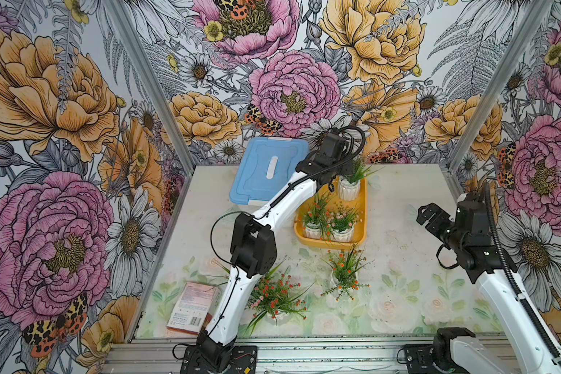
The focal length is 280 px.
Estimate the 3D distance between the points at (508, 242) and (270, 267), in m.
0.825
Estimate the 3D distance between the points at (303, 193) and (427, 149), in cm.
80.5
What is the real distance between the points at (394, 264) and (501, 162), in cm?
52.1
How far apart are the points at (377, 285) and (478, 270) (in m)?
0.415
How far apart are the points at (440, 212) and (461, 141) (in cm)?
61.7
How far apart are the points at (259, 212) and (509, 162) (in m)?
0.860
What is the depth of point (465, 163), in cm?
119.9
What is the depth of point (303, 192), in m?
0.656
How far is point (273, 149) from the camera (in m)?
1.055
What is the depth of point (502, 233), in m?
0.965
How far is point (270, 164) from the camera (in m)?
0.994
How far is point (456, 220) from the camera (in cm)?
62.2
